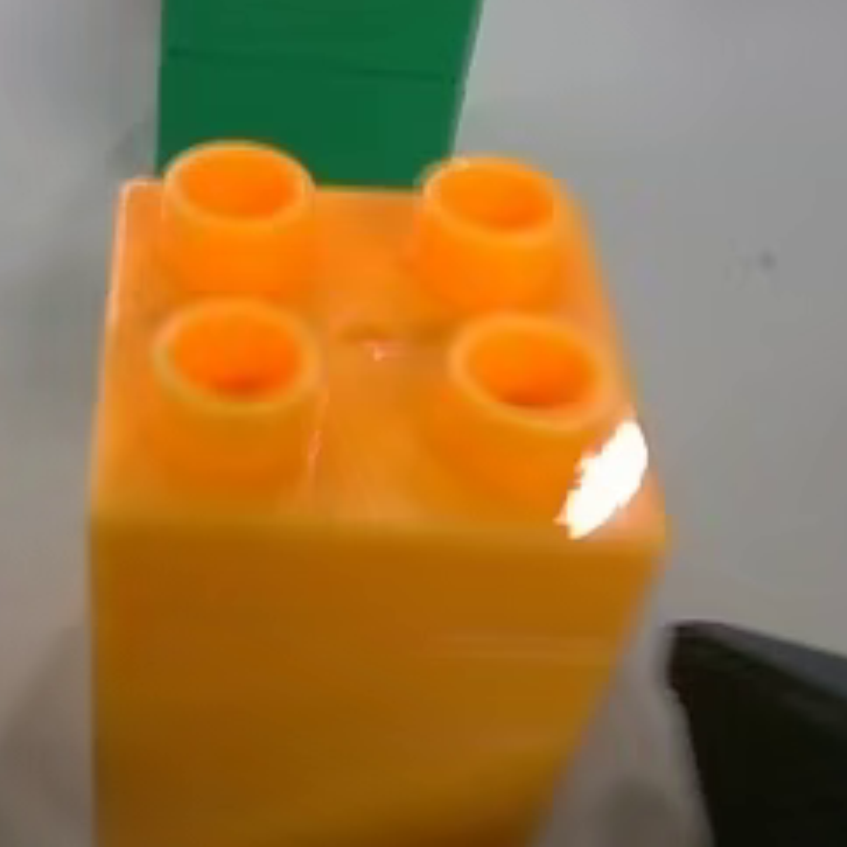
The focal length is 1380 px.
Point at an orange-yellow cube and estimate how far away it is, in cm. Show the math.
Pixel: (383, 526)
Endpoints: (91, 502), (661, 514)
Size in pixels = √((661 − 91)² + (514 − 502)²) = 570 px
True size ≈ 3.2 cm
Depth = focal length × true size / size in pixels = 1380 × 3.2 / 570 = 7.7 cm
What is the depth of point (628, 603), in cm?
8.0
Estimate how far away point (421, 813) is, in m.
0.096
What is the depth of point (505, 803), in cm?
9.5
